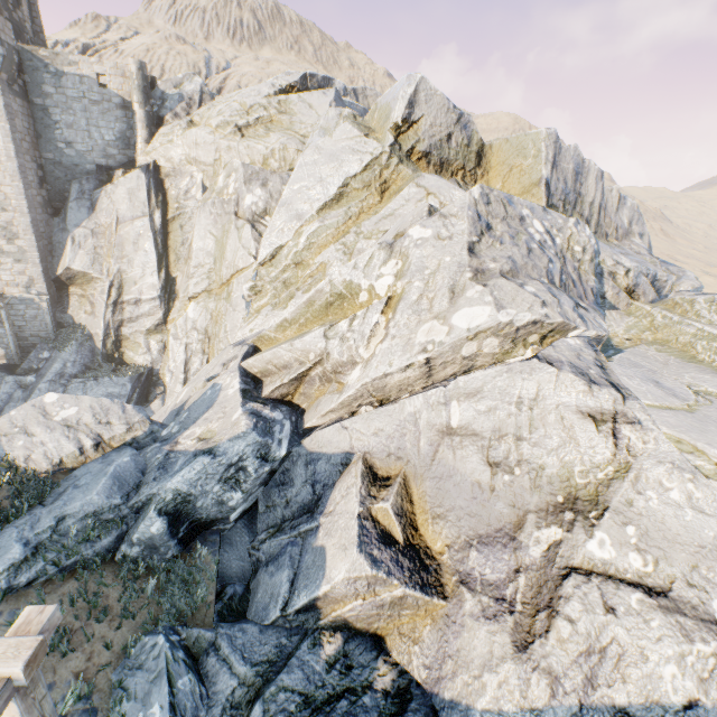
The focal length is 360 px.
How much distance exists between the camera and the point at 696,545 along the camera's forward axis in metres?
3.94

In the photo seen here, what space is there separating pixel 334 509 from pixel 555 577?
3517mm

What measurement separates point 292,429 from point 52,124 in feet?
93.1

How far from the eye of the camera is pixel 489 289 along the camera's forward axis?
23.7 feet

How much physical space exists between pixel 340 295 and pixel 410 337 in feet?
9.59

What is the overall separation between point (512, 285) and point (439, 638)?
6.27 meters

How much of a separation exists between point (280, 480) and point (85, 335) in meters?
22.9

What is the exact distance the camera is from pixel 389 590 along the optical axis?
4.82 m

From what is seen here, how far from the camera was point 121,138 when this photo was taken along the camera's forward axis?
2416cm

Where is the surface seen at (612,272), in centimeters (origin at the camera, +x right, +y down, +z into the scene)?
(968, -327, 1367)

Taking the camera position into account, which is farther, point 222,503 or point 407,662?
point 222,503

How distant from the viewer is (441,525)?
223 inches

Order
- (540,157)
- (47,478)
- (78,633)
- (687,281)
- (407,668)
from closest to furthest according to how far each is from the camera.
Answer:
(407,668), (78,633), (47,478), (540,157), (687,281)

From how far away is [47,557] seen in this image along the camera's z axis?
655cm

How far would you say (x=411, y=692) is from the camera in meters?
4.20

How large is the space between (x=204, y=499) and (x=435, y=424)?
4861mm

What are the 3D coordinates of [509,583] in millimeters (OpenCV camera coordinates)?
(1905, 2839, 4531)

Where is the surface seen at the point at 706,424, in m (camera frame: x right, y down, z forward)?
(6.70, 1.26, 6.90)

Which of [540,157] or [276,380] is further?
[540,157]

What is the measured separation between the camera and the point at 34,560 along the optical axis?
258 inches

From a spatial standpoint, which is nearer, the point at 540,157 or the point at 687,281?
the point at 540,157

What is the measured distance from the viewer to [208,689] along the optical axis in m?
5.02

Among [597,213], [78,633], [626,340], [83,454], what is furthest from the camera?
[597,213]
